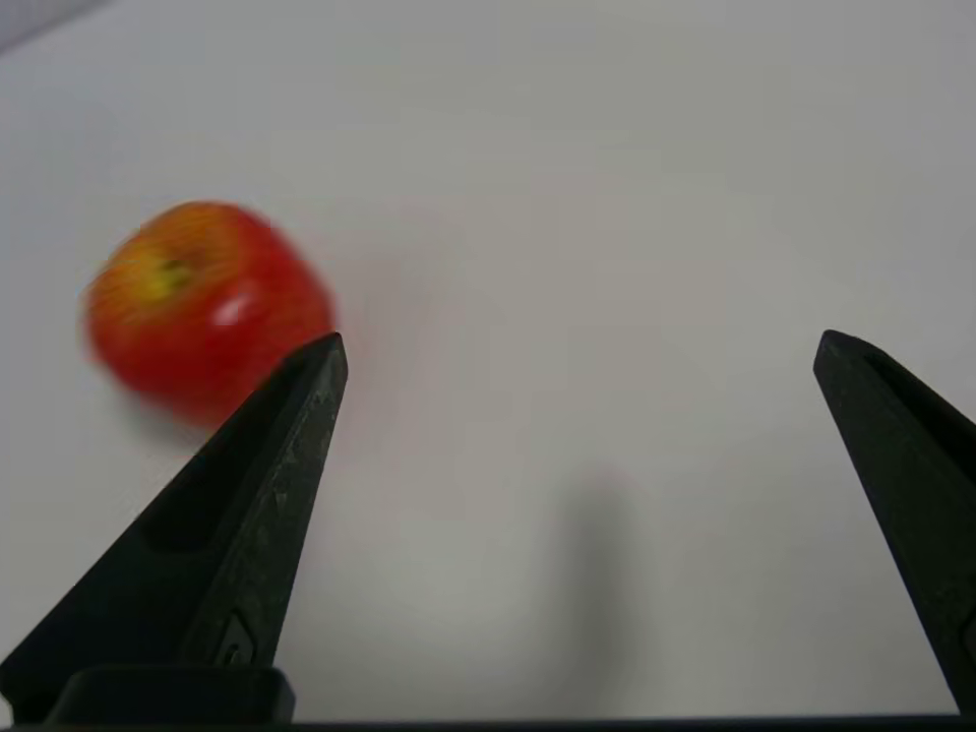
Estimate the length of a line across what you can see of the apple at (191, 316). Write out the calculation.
True size ≈ 7.8 cm
Endpoints: (117, 377), (286, 238)
Apparent size = √((286 − 117)² + (377 − 238)²) = 219 px
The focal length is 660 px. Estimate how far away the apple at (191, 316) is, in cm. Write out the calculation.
Distance from the camera = focal length × true size / apparent size = 660 × 7.8 / 219 = 23.5 cm
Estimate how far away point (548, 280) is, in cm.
27.9
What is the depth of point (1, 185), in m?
0.369
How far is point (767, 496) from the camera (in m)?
0.234
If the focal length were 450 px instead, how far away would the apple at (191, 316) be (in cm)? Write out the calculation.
Distance from the camera = focal length × true size / apparent size = 450 × 7.8 / 219 = 16.0 cm
